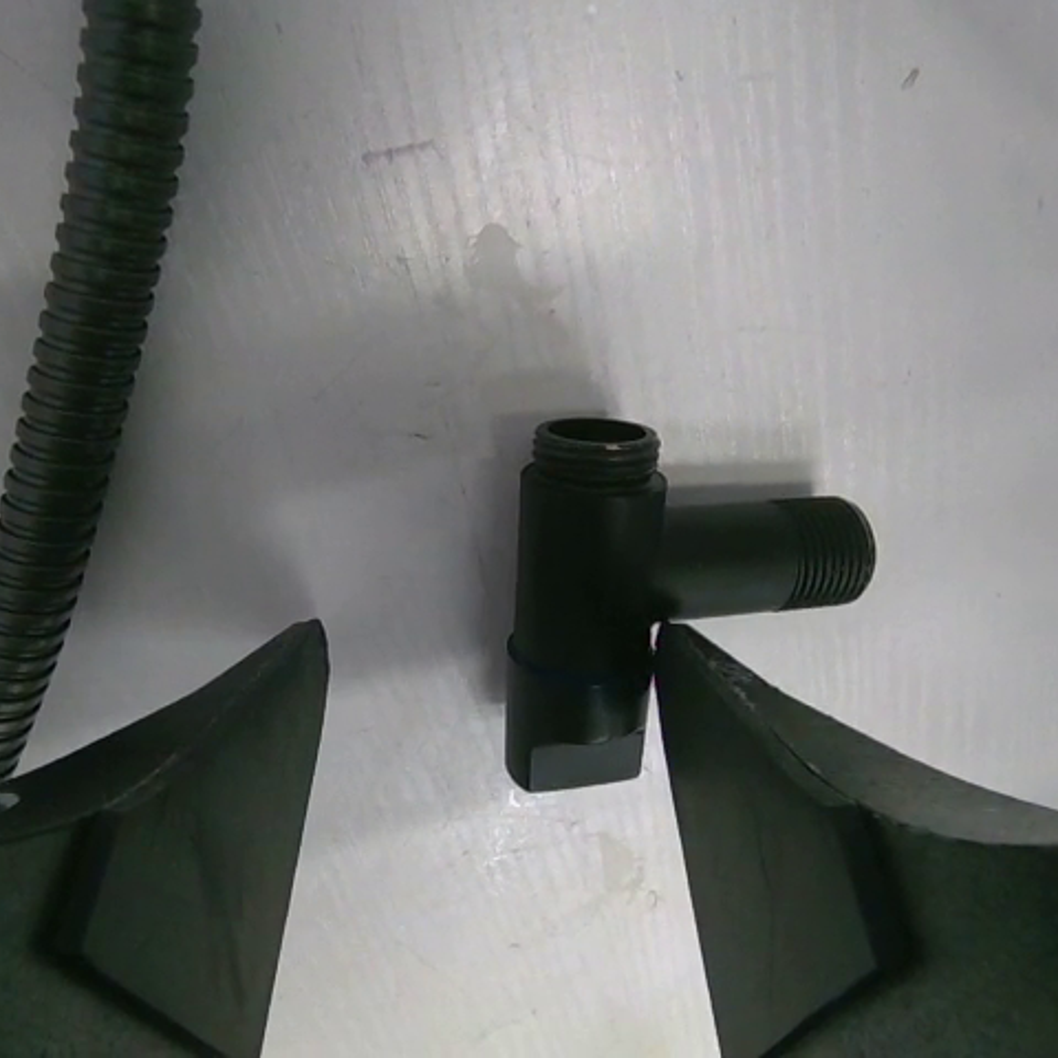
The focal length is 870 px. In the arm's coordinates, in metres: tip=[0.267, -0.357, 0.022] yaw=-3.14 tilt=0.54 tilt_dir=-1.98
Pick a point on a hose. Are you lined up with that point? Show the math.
Hose: pixel (137, 42)
Going straight down, the gripper lands at: (490, 642)
Gap right in the image ≈ -0.044 m
Gap up in the image ≈ 0.088 m
Image right, in the arm's axes = (cos(yaw), sin(yaw)) = (cos(-3.14), sin(-3.14)) = (-1.000, -0.002)
Image up, in the arm's axes = (-sin(yaw), cos(yaw)) = (0.002, -1.000)
Move = gap right · image right + gap up · image up = -0.044 · (-1.000, -0.002) + 0.088 · (0.002, -1.000) = (0.044, -0.088) m
Target = tip + move = (0.267, -0.357) + (0.044, -0.088) = (0.311, -0.445) m
Distance to move = √(0.044² + (-0.088)²) = 0.098 m
Lined up (within 0.02 m)? 0.098 ≥ 0.02, so no
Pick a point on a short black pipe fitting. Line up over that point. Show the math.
Short black pipe fitting: pixel (613, 563)
Going straight down, the gripper lands at: (490, 642)
Gap right in the image ≈ 0.015 m
Gap up in the image ≈ 0.020 m
Image right, in the arm's axes = (cos(yaw), sin(yaw)) = (cos(-3.14), sin(-3.14)) = (-1.000, -0.002)
Image up, in the arm's axes = (-sin(yaw), cos(yaw)) = (0.002, -1.000)
Move = gap right · image right + gap up · image up = 0.015 · (-1.000, -0.002) + 0.020 · (0.002, -1.000) = (-0.015, -0.020) m
Target = tip + move = (0.267, -0.357) + (-0.015, -0.020) = (0.252, -0.377) m
Distance to move = √((-0.015)² + (-0.020)²) = 0.025 m
Already lined up (within 0.02 m)? 0.025 ≥ 0.02, so no
